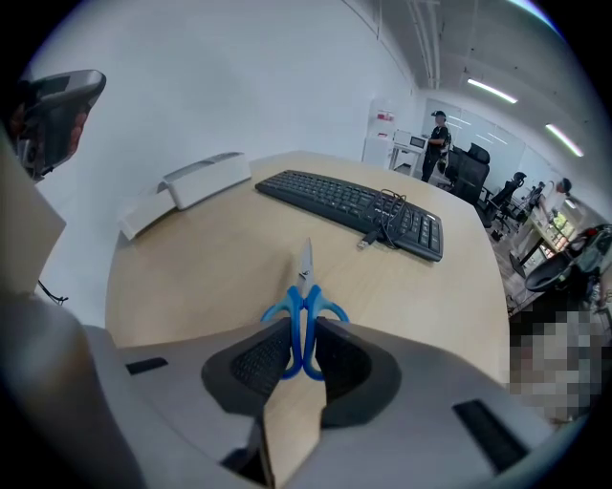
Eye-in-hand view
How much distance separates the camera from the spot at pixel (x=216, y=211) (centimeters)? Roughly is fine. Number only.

30

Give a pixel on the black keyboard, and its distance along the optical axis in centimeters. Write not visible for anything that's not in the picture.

(x=349, y=202), 27 cm

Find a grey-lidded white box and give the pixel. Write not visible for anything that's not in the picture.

(x=205, y=178)

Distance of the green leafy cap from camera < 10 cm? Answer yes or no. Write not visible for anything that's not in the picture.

not visible

